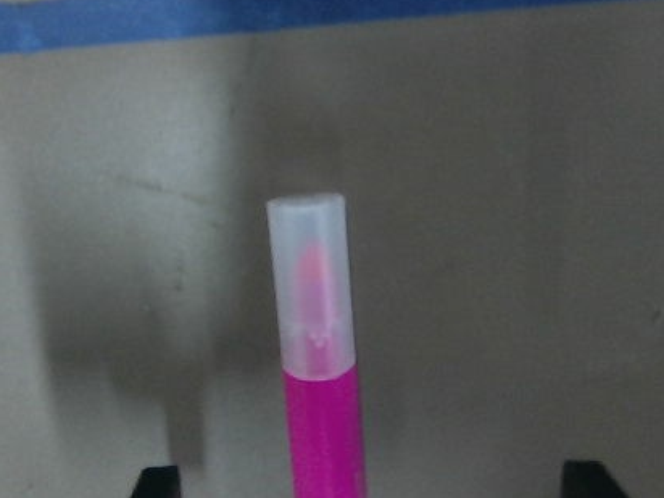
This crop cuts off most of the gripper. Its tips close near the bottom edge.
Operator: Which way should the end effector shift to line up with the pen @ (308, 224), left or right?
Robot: Left.
